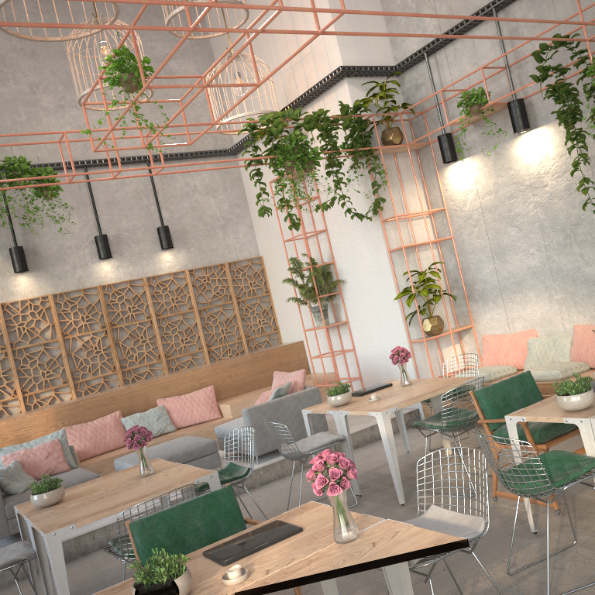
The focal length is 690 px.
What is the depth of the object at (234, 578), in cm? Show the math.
Opposite edges: (222, 581), (247, 569)
True size ≈ 11.6 cm
Size in the image = sqrt((247 - 222)^2 + (581 - 569)^2) = 28 px
Distance from the camera = focal length * true size / size in the image = 690 * 11.6 / 28 = 285.9 cm
